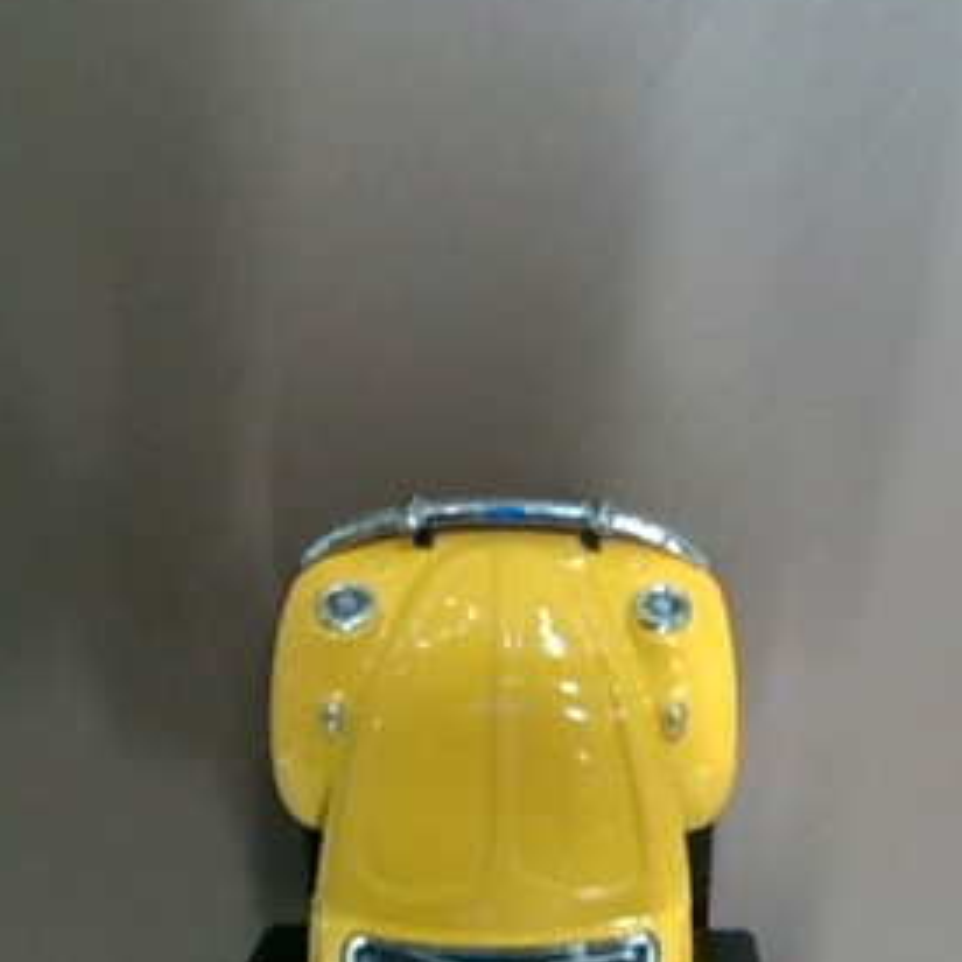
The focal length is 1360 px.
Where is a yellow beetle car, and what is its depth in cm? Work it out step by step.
Location: (505, 669)
Endpoints: (313, 909), (690, 909)
Span in the image = 690 − 313 = 377 px
Real span ≈ 3.5 cm
Distance from the camera = focal length × real span / span in the image = 1360 × 3.5 / 377 = 12.6 cm
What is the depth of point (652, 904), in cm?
12.3
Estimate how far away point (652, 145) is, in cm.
14.7
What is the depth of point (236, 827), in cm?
16.2
